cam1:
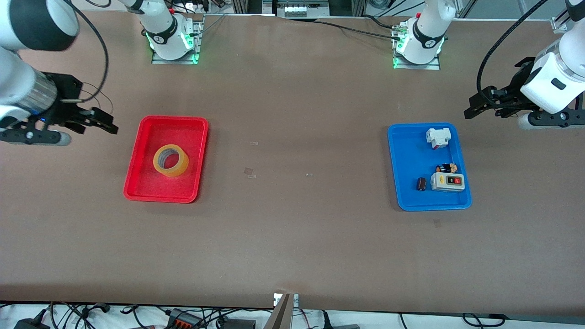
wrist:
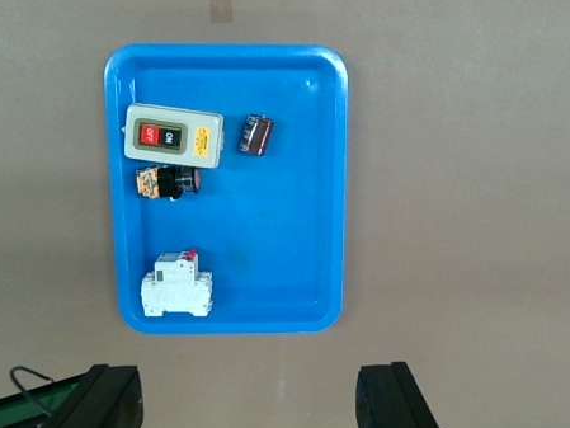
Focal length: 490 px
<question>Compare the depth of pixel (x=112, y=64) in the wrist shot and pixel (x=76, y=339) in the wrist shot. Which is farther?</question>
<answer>pixel (x=76, y=339) in the wrist shot</answer>
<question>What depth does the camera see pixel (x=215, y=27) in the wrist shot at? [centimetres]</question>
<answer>54.1 centimetres</answer>
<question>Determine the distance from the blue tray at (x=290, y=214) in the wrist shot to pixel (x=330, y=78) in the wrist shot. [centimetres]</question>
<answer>16.4 centimetres</answer>
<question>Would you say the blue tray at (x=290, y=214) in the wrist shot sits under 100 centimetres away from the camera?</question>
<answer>yes</answer>
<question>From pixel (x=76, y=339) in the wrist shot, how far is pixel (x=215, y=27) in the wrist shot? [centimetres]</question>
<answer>41.6 centimetres</answer>
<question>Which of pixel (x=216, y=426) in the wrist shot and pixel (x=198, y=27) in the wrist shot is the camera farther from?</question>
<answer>pixel (x=216, y=426) in the wrist shot</answer>
